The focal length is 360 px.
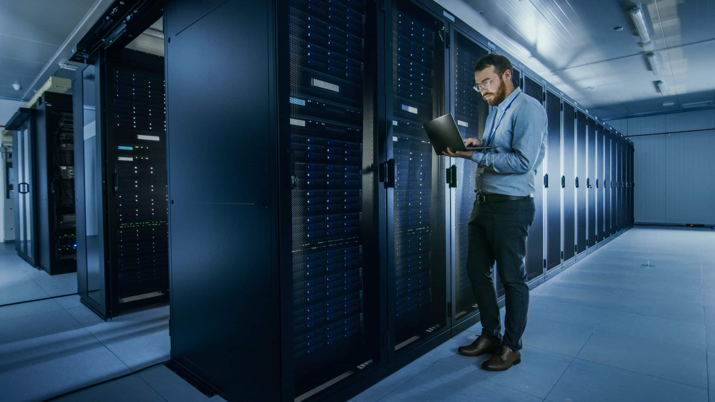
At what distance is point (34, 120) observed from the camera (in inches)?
186

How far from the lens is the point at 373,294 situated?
5.90ft

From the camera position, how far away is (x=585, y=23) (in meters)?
4.33

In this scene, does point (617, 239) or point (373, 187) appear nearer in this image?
point (373, 187)

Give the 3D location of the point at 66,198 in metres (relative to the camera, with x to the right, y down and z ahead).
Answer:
(-3.70, -0.03, 4.63)

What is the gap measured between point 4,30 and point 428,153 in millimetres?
5158

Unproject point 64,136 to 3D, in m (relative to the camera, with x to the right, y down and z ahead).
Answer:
(-3.64, -0.80, 4.53)

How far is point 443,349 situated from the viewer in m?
2.16

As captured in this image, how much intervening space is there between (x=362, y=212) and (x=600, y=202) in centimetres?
619

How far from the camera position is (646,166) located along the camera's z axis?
1022cm

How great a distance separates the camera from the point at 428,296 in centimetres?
225

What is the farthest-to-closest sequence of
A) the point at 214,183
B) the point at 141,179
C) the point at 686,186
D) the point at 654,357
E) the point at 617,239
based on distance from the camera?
the point at 686,186 > the point at 617,239 > the point at 141,179 > the point at 654,357 > the point at 214,183

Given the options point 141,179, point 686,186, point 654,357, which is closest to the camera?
point 654,357

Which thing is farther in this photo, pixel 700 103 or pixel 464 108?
pixel 700 103

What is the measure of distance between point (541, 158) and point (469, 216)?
787 millimetres

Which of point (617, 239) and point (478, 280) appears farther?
point (617, 239)

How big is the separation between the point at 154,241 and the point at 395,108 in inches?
96.7

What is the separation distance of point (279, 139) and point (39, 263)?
5.40 meters

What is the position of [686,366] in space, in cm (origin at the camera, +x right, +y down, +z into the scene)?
(172, 87, 191)

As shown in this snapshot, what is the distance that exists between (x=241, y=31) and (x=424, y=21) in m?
1.18

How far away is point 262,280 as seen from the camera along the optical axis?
1.42m

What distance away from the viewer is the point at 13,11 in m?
3.74

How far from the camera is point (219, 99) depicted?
1645 millimetres
